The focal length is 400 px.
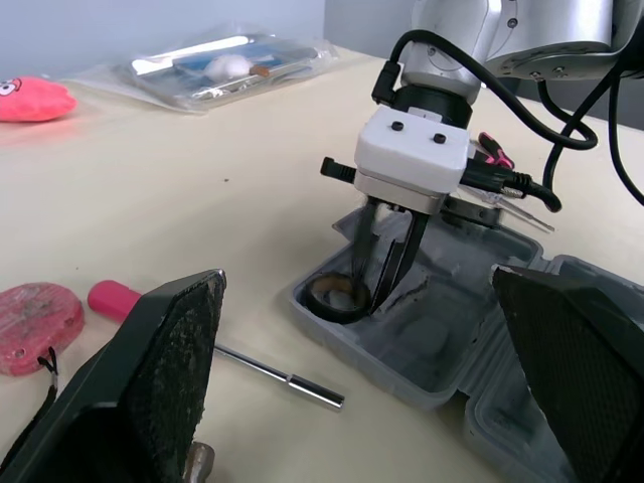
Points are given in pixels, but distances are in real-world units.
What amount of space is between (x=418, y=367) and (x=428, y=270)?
0.092 metres

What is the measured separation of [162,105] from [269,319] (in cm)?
42.4

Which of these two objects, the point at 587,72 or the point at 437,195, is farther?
the point at 587,72

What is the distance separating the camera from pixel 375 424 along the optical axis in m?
0.207

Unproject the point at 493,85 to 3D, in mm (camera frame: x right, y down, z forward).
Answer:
(90, -85, 212)

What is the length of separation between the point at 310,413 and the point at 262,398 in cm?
2.7

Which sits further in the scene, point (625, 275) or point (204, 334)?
point (625, 275)

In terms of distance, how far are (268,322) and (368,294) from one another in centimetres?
6.7

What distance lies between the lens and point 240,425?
0.662ft

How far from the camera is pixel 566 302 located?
7.2cm

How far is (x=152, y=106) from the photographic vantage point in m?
0.550

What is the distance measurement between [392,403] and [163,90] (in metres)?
0.543

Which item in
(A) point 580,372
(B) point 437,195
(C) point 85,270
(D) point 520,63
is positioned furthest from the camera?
(C) point 85,270

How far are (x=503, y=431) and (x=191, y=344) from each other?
177mm

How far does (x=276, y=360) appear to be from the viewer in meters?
0.233

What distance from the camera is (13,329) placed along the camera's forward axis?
0.724ft

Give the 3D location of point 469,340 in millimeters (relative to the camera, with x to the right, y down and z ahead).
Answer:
(88, 60, 244)

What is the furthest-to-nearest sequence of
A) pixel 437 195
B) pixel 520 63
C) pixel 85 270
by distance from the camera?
pixel 85 270
pixel 520 63
pixel 437 195

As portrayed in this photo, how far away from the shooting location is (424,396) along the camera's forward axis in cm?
20.9

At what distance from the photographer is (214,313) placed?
0.311 ft

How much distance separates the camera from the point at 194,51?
0.652m

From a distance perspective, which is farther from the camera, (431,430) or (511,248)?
(511,248)

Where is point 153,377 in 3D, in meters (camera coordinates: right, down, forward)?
(-0.027, 0.021, 0.061)
